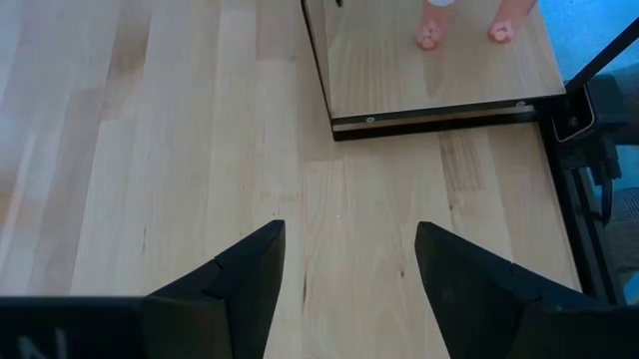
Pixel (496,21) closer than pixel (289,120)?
Yes.
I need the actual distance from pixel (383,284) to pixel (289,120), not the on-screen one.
18.9 cm.
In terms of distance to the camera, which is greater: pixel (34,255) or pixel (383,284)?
Pixel (34,255).
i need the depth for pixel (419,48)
29.5 cm.
